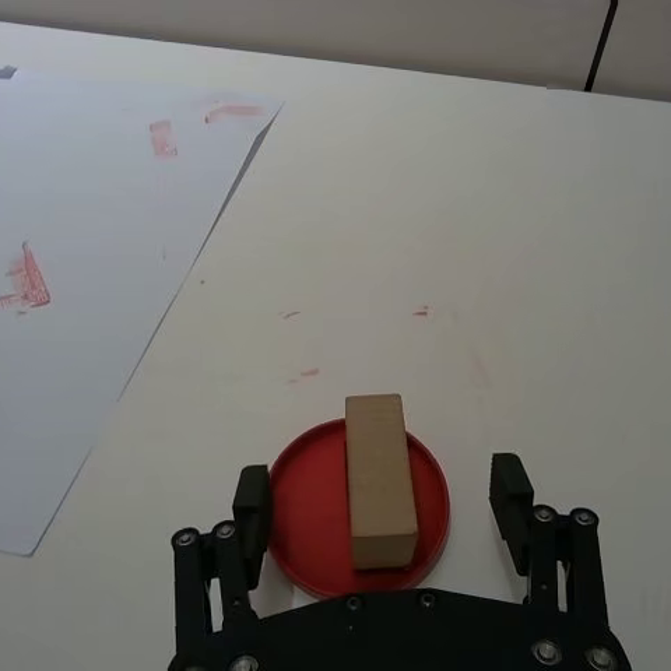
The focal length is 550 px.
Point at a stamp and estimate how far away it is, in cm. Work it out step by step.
Pixel: (382, 469)
Edges: (376, 394), (386, 567)
Span in the image = sqrt((386 - 376)**2 + (567 - 394)**2) = 173 px
Actual span ~ 5.2 cm
Depth = focal length * actual span / span in the image = 550 * 5.2 / 173 = 16.5 cm
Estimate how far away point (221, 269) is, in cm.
27.2
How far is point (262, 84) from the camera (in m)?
0.370
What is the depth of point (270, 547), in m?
0.176
